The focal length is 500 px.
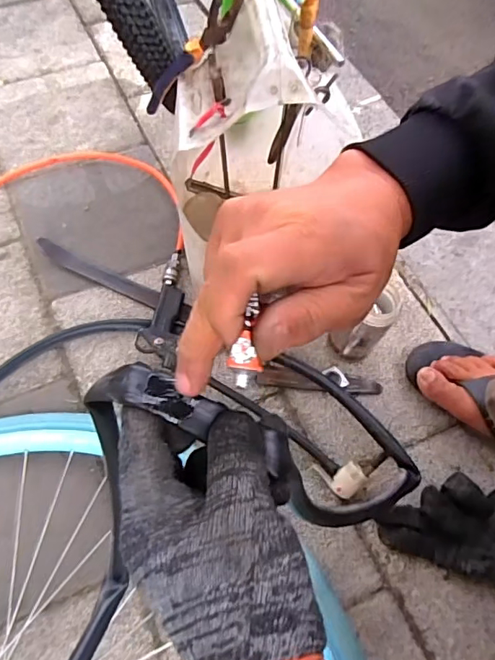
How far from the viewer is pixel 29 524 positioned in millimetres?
547

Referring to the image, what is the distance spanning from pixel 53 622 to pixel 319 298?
48.5 centimetres

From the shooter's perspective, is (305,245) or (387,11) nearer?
(305,245)

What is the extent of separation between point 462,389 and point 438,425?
0.189 feet

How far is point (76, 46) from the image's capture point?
97.5 centimetres

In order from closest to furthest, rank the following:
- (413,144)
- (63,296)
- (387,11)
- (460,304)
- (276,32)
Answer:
(413,144) → (276,32) → (63,296) → (460,304) → (387,11)

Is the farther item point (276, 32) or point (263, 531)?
point (276, 32)

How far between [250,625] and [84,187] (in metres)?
0.738

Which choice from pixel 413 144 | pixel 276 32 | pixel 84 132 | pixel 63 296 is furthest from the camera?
pixel 84 132

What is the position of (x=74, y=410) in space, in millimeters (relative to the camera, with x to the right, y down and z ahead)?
(-225, 105, 625)

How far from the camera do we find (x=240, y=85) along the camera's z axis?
53.3 centimetres

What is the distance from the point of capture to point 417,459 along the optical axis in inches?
25.50

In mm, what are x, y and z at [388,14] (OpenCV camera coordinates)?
(363, -830, 1373)

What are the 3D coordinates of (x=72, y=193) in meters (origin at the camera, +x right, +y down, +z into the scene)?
(-0.287, -0.223, 0.790)

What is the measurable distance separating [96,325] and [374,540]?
437mm

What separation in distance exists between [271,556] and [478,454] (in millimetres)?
520

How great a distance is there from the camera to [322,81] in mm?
549

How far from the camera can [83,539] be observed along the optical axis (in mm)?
532

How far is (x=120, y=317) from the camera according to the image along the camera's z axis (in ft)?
2.258

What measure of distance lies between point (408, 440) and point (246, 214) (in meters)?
0.479

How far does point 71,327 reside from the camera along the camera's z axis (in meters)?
0.668

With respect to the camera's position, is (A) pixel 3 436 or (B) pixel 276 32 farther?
(A) pixel 3 436

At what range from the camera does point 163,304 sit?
674 mm
